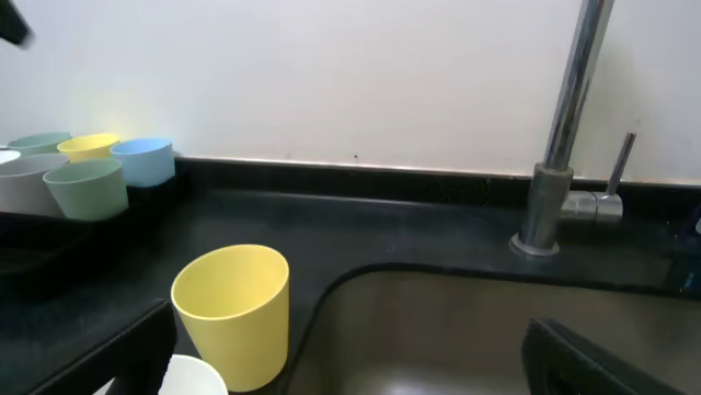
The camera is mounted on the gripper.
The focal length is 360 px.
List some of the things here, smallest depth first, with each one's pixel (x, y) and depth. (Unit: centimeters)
- yellow cup: [232, 302]; 27.6 cm
- metal sink: [379, 333]; 30.4 cm
- metal faucet: [549, 190]; 34.7 cm
- light green cup: [90, 189]; 38.6 cm
- black tray: [41, 256]; 40.8 cm
- gray cup: [23, 190]; 40.8 cm
- light blue cup: [146, 162]; 46.3 cm
- yellow cup: [92, 146]; 52.1 cm
- light green cup: [47, 143]; 53.4 cm

